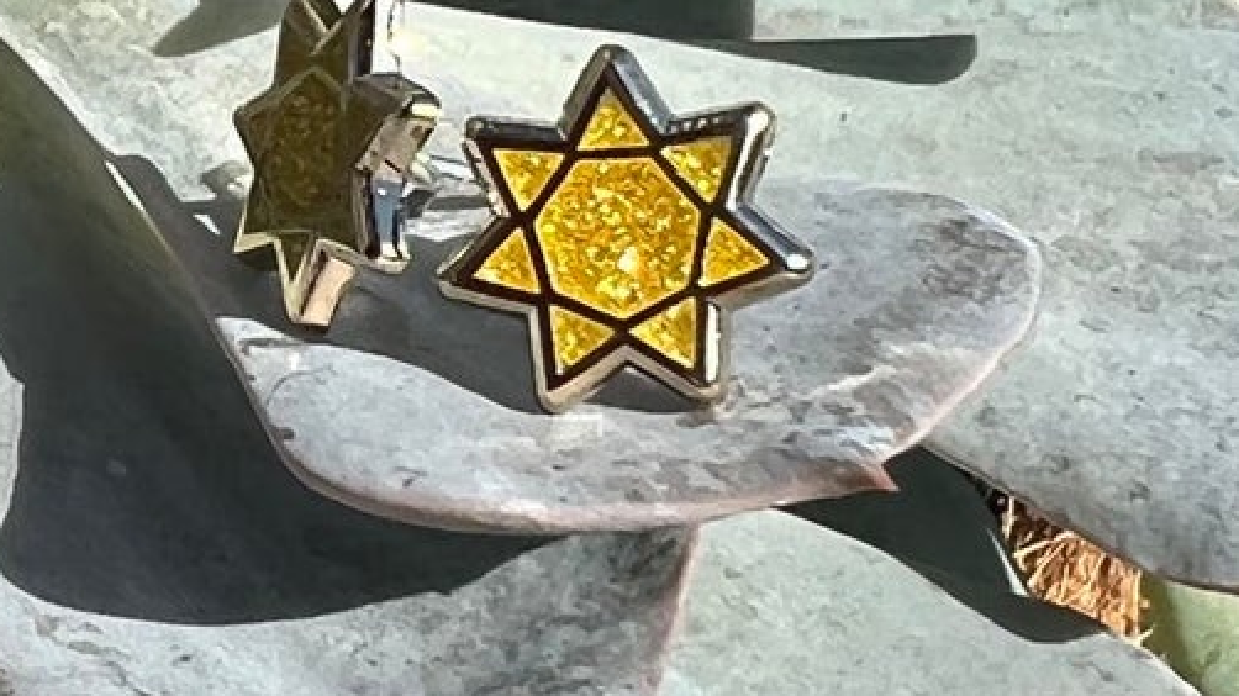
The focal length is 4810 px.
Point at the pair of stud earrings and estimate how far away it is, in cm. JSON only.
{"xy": [551, 206], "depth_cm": 21.5}
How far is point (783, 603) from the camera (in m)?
0.234
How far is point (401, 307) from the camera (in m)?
0.221
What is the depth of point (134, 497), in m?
0.224
